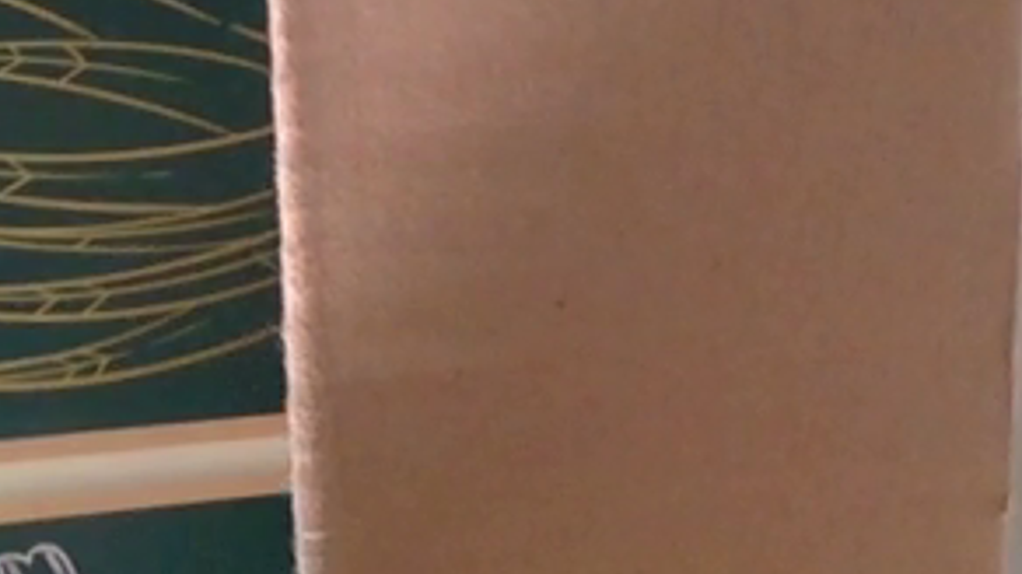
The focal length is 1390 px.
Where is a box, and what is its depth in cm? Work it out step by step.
Position in the image: (656, 278)
Opposite edges: (299, 539), (1006, 539)
Size in the image = 1006 - 299 = 707 px
Real size ≈ 4.0 cm
Distance from the camera = focal length · real size / size in the image = 1390 · 4.0 / 707 = 7.9 cm
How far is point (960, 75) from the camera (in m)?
0.07
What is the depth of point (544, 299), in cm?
7.3
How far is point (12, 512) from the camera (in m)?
0.71
